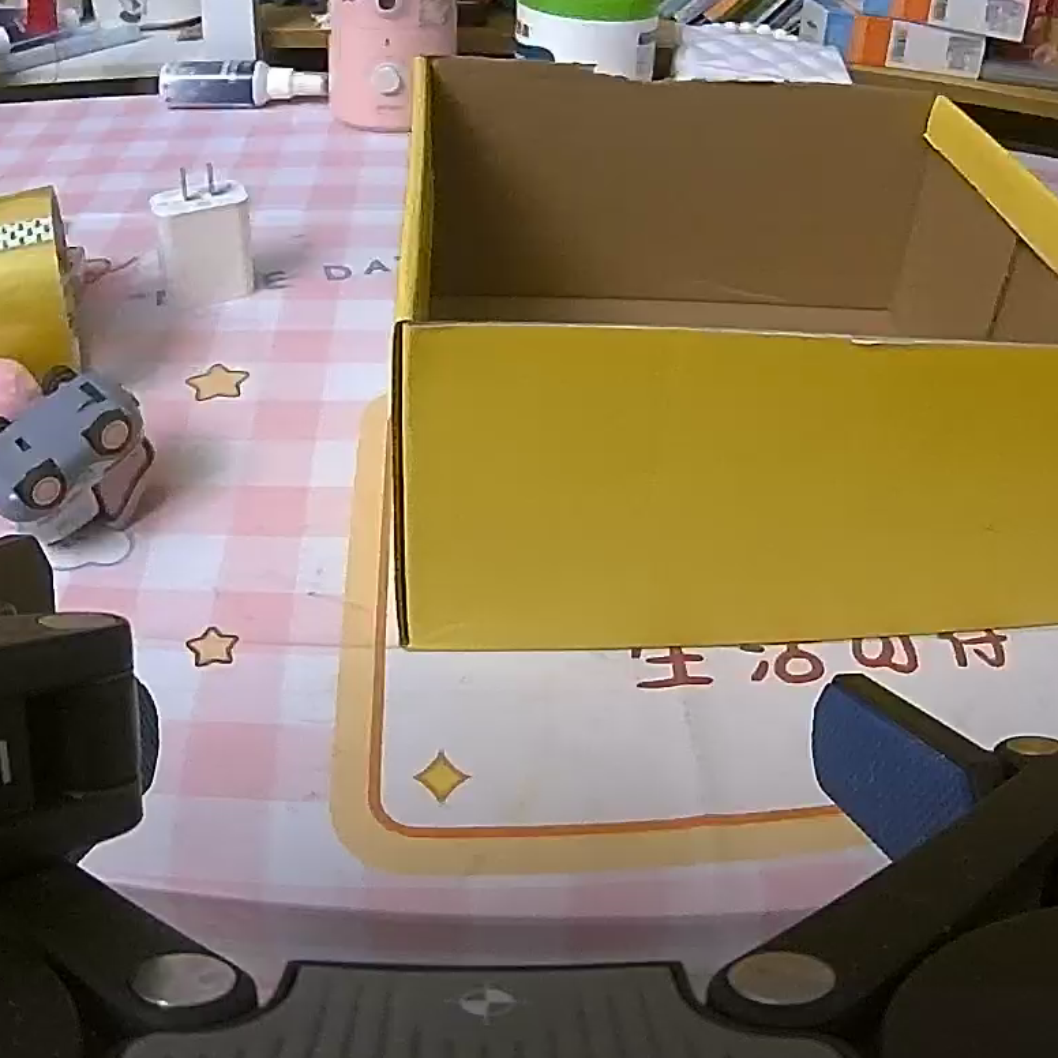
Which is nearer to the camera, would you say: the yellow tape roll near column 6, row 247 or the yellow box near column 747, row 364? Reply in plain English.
The closer one is the yellow box.
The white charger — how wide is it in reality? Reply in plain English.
About 4.2 cm across.
